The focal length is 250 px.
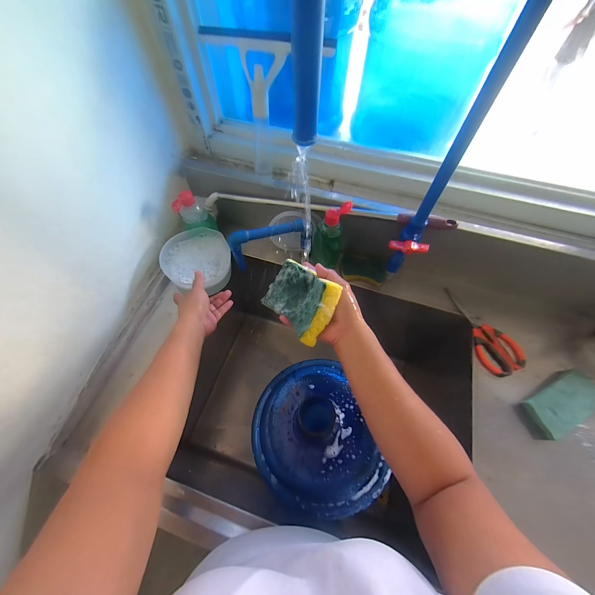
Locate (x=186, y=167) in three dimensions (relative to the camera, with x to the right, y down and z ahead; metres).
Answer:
(-0.242, -0.283, 0.552)

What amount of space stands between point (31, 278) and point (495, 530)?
0.607 meters

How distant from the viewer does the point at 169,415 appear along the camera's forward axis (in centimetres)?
31.6

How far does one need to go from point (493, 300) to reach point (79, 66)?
33.58 inches

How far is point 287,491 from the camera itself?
0.413 metres

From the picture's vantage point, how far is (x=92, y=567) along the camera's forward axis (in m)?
0.185

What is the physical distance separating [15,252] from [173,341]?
0.743ft

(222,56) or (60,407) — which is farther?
(222,56)

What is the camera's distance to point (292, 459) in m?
0.412

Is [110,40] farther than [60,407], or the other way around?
[60,407]

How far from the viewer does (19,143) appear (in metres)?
0.310

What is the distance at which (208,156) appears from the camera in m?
0.627

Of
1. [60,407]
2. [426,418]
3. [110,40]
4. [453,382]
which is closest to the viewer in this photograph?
[426,418]

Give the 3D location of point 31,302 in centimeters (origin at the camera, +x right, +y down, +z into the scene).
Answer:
(-38.0, 0.7, 36.2)

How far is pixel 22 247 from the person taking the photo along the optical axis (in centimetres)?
33.6

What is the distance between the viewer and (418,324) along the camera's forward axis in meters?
0.794

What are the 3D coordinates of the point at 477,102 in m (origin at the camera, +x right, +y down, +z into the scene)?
(0.209, -0.226, 0.293)

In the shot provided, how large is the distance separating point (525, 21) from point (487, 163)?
0.734 meters

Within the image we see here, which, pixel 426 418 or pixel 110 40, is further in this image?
pixel 110 40

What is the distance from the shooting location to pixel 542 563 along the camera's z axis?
195 millimetres

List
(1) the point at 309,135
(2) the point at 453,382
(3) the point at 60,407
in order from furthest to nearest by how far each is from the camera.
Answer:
(2) the point at 453,382 > (3) the point at 60,407 > (1) the point at 309,135

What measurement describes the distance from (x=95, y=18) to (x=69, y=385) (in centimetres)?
56.6

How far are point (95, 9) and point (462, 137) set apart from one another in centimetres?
53.3
